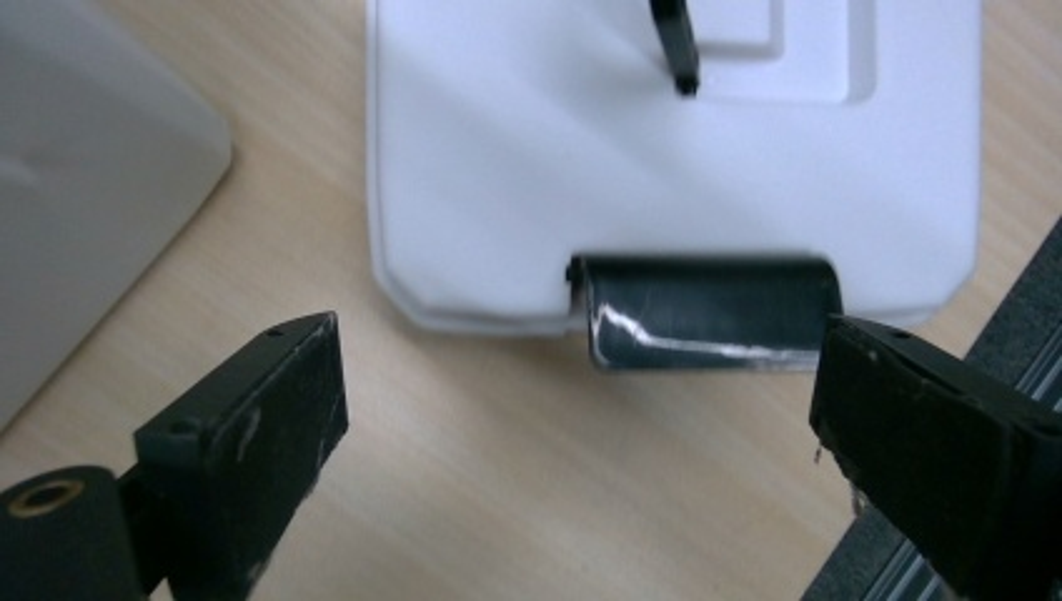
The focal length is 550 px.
**Question:** how long the black latch at pixel (707, 311) in real life
Give it in mm. Use a full sentence.
**Answer:** Based on the photo, the length of the black latch at pixel (707, 311) is estimated at 66 mm.

**Question:** Is the black latch at pixel (707, 311)'s width under 65 mm? Yes or no?
**Answer:** Yes.

**Question:** Please compute the straight-line distance between the black latch at pixel (707, 311) and the white lid at pixel (527, 161). Give it in mm. Use a full sentence.
**Answer:** distance from the black latch at pixel (707, 311) to the white lid at pixel (527, 161) is roughly 63 mm

